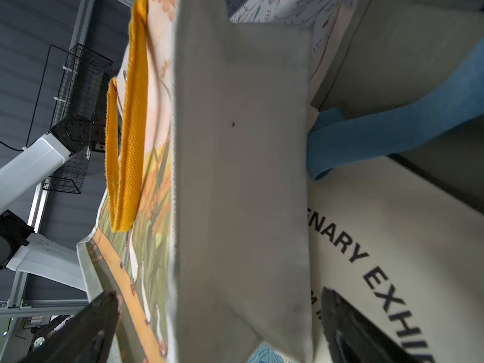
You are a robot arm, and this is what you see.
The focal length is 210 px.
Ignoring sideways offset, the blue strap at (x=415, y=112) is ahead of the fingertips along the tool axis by 5.0 cm.
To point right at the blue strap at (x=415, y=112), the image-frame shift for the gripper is up.
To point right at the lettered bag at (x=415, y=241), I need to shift 10.4 cm to the right and 1.2 cm up.
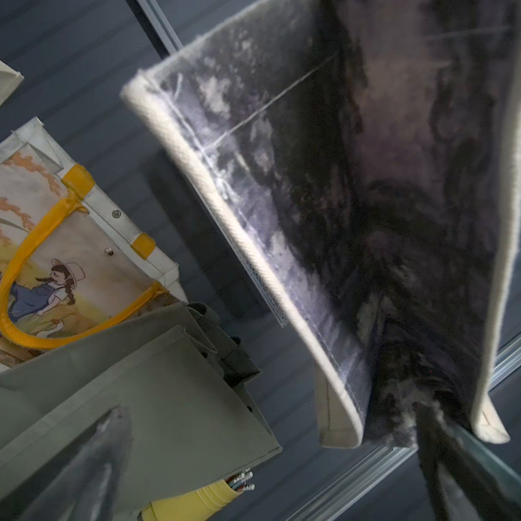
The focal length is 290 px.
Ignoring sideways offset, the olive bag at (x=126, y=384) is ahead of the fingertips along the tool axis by 14.8 cm.
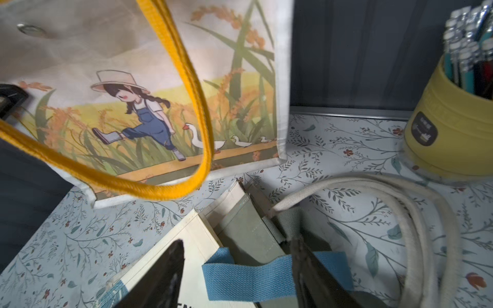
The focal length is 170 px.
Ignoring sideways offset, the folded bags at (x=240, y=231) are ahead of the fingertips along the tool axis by 12.9 cm.
